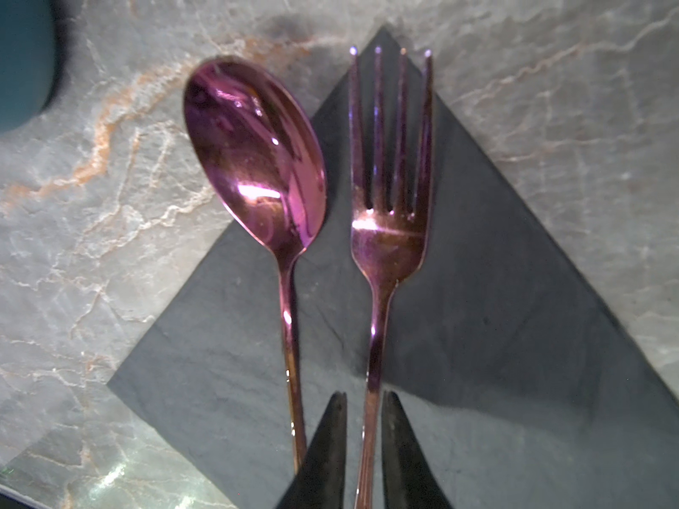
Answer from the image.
Operator: How far does the camera sit from the surface at x=595, y=194 in centimetres? Just the number.
Robot: 6.9
Operator: How far away from the viewer does the surface at x=171, y=107 sit in centimetres? Just the number.
Robot: 10.1
Operator: Distance of the surface at x=393, y=474 from the lens in centimetres? Just the number.
Robot: 6.5
Operator: does the camera sit more than 20 cm from the surface at x=526, y=264
True or false?
Robot: false
Operator: I'd like the distance from the camera to the surface at x=284, y=48. [centimetres] Just the number.
Robot: 8.3
